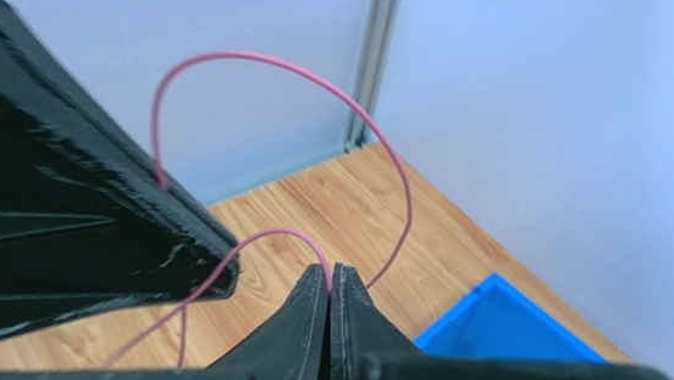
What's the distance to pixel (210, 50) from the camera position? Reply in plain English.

Approximately 642 mm.

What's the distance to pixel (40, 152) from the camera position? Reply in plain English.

Approximately 97 mm.

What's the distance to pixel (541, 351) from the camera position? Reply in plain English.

Approximately 538 mm.

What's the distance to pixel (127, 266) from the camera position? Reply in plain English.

Approximately 118 mm.

